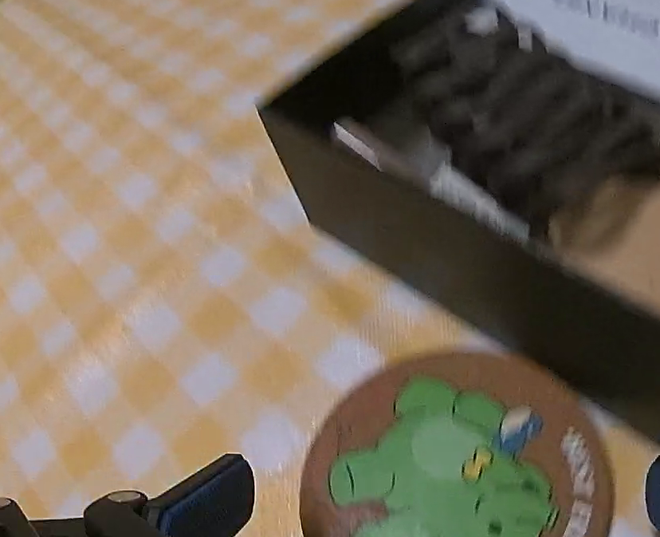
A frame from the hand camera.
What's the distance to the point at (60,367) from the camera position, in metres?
Estimated at 0.251 m.
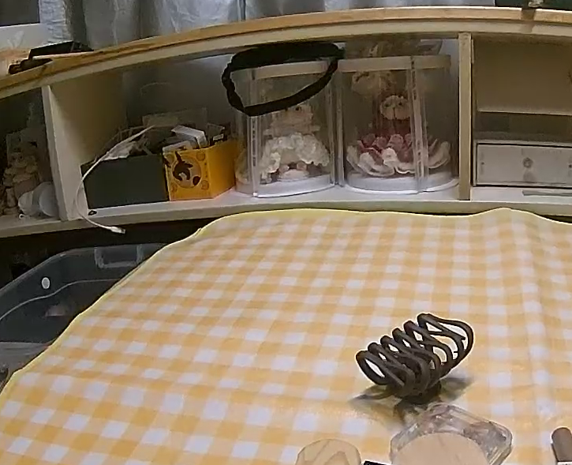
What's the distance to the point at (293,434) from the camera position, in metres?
Estimated at 0.443 m.
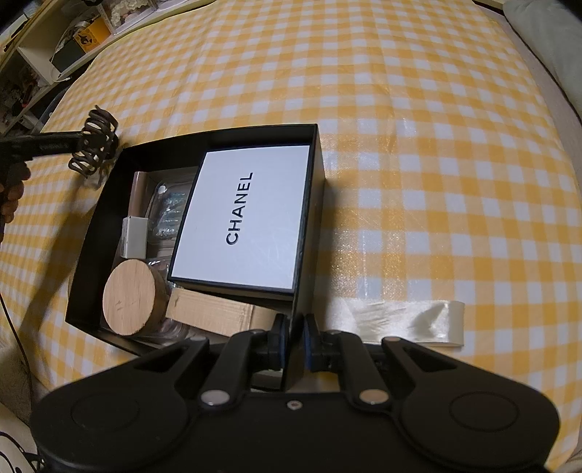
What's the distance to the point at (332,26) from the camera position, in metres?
Estimated at 0.297 m.
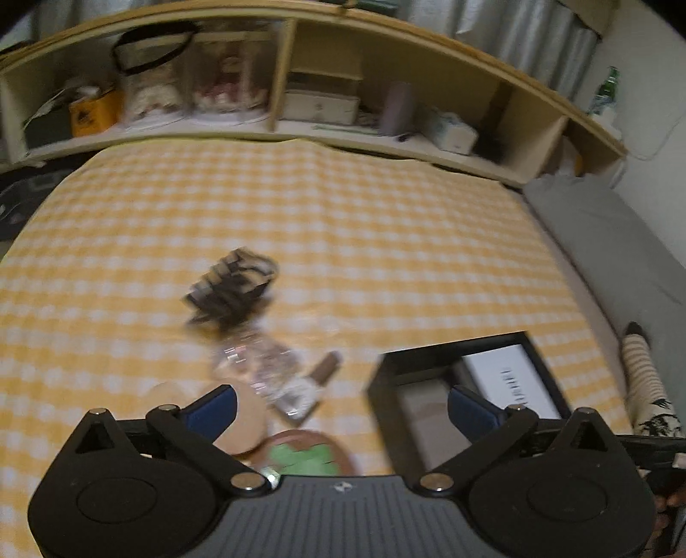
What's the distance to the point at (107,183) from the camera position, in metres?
Estimated at 0.406 m.
